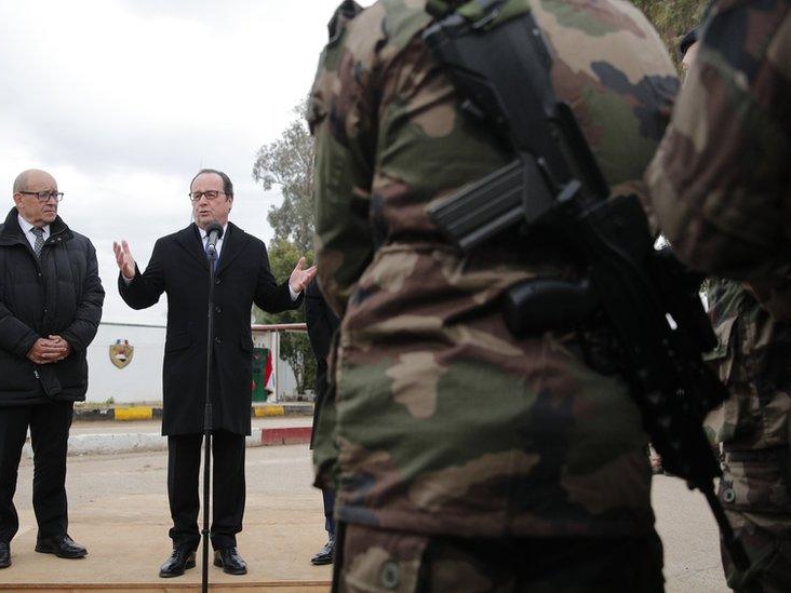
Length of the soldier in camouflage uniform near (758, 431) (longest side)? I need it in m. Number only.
1.72
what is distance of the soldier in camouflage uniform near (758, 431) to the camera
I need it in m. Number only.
3.92
